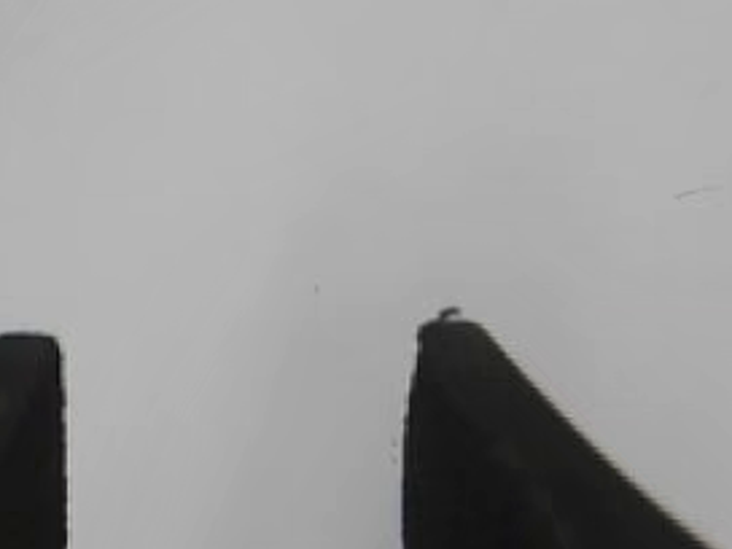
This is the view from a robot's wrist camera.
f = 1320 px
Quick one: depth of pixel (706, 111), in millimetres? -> 397 millimetres
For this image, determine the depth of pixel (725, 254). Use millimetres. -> 375 millimetres
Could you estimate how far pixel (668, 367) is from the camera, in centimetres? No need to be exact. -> 36 centimetres
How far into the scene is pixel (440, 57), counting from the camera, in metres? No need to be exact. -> 0.40 metres
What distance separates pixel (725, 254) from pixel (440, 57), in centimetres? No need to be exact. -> 10 centimetres
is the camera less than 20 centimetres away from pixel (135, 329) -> No
